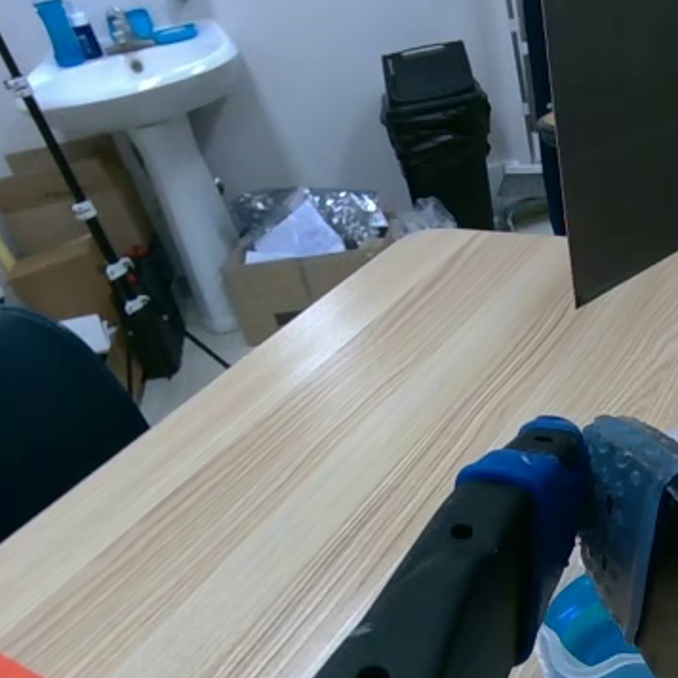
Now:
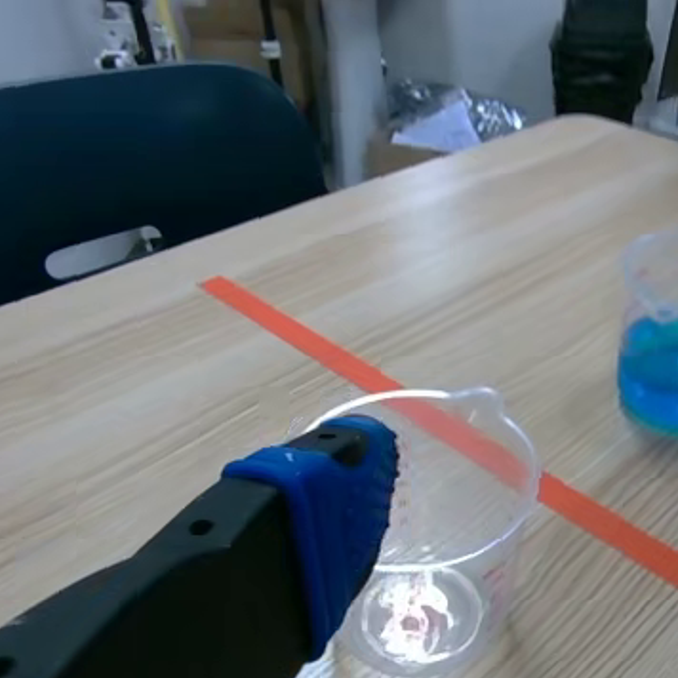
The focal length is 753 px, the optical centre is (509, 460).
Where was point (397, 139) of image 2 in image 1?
[251, 258]
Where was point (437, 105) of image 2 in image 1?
[283, 211]
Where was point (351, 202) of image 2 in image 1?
[157, 451]
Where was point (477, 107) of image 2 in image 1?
[325, 202]
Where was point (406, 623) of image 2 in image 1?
out of view
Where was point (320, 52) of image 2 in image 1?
[147, 189]
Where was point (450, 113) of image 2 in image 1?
[299, 215]
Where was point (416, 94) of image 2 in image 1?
[258, 205]
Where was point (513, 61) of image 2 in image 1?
[349, 144]
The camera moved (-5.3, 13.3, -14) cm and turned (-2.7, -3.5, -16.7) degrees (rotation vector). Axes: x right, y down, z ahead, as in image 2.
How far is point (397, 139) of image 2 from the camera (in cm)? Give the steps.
Match in image 1: (251, 258)
Lens distortion: small
Without the rotation = (251, 258) rotated by (2.7, 3.5, 16.7) degrees = (371, 164)
Shift in x = 371 - 397 = -26 px
Pixels from centre = 371 - 509 = -138 px
Depth = (focal length · move right - pixels from centre · move ahead) / shift = (753 · (-5.3) - (-138) · (-14)) / (-26) = (-3990.9 - 1932) / (-26) = -5922.9 / (-26) = 227.8 cm
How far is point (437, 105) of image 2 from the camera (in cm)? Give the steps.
Match in image 1: (283, 211)
Lens distortion: small
Without the rotation = (283, 211) rotated by (2.7, 3.5, 16.7) degrees = (414, 127)
Shift in x = 414 - 437 = -23 px
Pixels from centre = 414 - 509 = -95 px
Depth = (focal length · move right - pixels from centre · move ahead) / shift = (753 · (-5.3) - (-95) · (-14)) / (-23) = (-3990.9 - 1330) / (-23) = -5320.9 / (-23) = 231.3 cm
